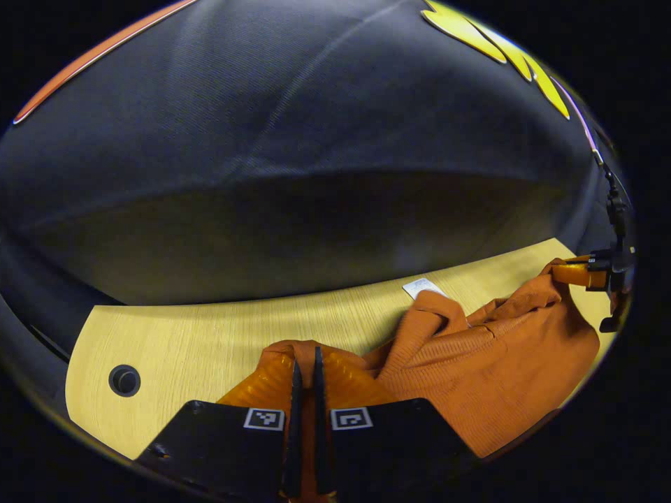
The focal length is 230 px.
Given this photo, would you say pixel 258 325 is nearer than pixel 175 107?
No

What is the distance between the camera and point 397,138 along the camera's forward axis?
0.560 ft

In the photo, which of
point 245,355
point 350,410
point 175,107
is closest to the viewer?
point 350,410

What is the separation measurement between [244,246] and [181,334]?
0.670ft

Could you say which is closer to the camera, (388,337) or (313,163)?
(313,163)

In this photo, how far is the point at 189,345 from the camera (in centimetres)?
24.2

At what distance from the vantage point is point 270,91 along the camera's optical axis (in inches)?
4.86

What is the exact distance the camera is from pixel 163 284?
23.1cm

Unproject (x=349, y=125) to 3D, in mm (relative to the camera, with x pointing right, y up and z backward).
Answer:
(15, 117, -157)

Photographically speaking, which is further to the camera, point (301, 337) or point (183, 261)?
point (301, 337)

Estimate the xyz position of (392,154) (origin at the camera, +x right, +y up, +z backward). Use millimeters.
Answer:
(53, 98, -179)

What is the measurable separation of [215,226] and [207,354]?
200mm

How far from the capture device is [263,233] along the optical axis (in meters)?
0.209

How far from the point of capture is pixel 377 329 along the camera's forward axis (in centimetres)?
28.9

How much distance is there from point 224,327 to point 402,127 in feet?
1.162

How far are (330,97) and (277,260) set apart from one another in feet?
0.637

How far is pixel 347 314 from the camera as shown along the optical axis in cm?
31.0

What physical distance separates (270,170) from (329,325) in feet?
0.774

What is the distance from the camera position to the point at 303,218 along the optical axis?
20.7cm

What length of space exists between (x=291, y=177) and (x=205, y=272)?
0.164m

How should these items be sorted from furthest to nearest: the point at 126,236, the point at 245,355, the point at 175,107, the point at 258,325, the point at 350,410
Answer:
the point at 258,325, the point at 245,355, the point at 126,236, the point at 175,107, the point at 350,410

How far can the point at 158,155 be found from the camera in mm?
124

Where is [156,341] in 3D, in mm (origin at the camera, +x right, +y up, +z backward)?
(-269, -157, -233)
